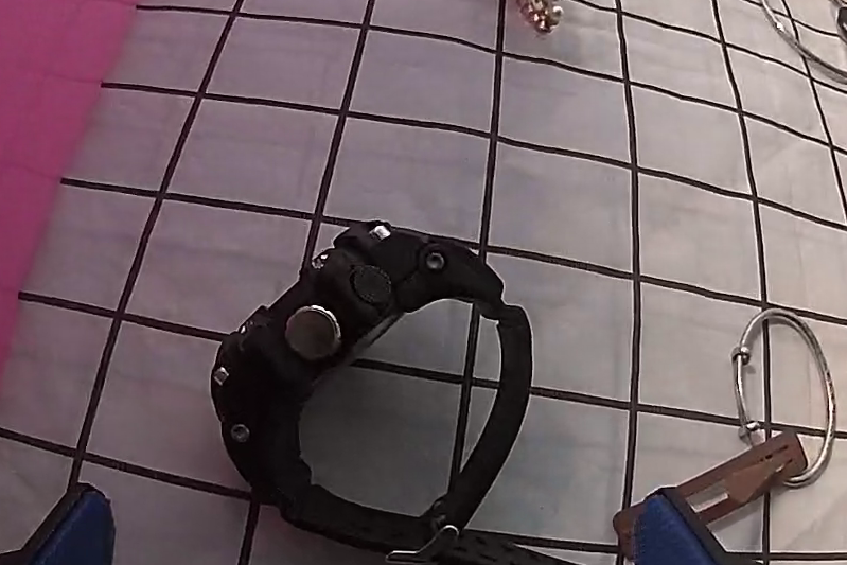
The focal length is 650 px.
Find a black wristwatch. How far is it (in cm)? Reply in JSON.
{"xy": [376, 275], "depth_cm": 11.8}
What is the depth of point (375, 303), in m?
0.117
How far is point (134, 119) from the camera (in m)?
0.189
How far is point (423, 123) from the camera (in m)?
0.194
